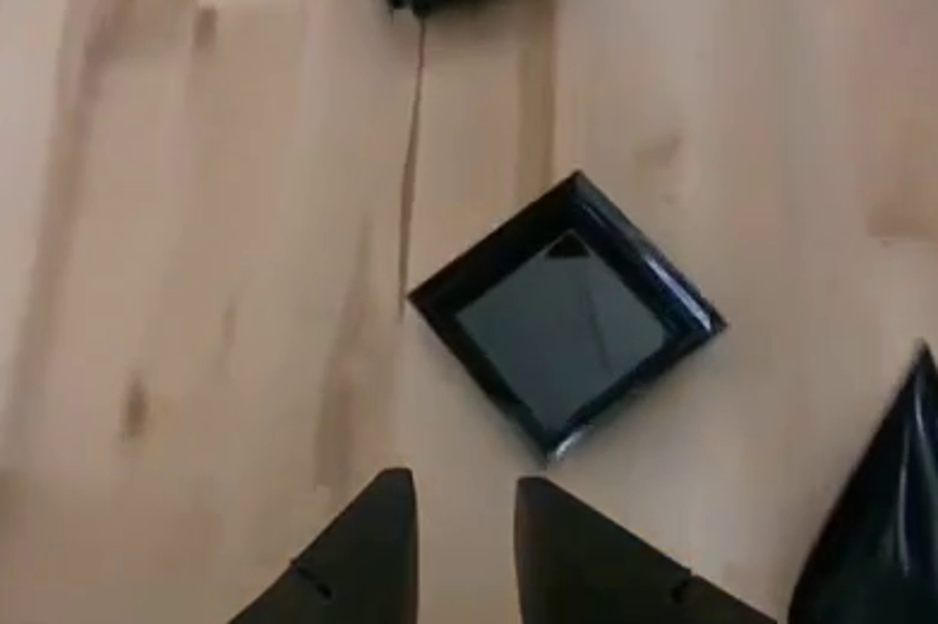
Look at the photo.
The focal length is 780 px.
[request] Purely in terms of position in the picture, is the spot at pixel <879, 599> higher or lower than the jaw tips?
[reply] lower
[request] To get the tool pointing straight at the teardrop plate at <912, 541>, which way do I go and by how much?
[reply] right by 0.109 meters / down by 0.043 meters
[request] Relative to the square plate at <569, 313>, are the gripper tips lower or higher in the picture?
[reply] lower
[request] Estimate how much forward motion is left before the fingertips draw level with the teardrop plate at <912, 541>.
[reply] 0.059 meters
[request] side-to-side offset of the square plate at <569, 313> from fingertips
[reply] right by 0.037 meters
